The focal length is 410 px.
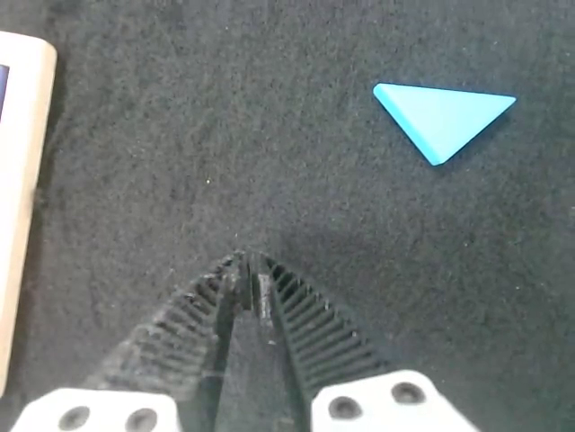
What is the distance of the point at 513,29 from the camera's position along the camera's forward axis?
0.145 meters

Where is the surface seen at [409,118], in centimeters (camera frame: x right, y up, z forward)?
(4.3, 3.1, 13.8)

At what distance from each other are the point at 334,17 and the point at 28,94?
0.108 meters

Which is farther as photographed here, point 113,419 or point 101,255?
point 101,255

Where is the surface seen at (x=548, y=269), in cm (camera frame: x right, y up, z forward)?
(9.5, -2.1, 14.7)

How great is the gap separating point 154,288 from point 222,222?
0.033 meters

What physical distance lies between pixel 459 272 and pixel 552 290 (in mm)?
34

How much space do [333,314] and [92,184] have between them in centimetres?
9.5

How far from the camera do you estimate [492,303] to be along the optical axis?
0.147 meters

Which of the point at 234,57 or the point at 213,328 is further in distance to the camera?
the point at 234,57

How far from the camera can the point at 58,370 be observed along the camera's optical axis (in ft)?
0.469

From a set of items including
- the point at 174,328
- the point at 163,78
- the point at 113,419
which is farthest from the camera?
the point at 163,78

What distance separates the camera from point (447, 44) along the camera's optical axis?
145 millimetres

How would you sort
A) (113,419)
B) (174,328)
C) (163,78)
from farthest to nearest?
1. (163,78)
2. (174,328)
3. (113,419)

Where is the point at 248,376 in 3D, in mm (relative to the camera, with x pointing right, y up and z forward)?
(-12, -59, 144)

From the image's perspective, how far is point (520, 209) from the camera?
146 mm

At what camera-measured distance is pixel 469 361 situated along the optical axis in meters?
0.147

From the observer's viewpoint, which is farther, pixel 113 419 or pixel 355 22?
pixel 355 22

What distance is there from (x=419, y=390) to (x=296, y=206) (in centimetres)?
7.8

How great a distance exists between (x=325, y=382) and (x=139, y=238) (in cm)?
8.8

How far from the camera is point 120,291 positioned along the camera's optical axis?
14.3 centimetres

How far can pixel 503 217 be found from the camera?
14.6 centimetres

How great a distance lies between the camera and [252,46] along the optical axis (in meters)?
0.143
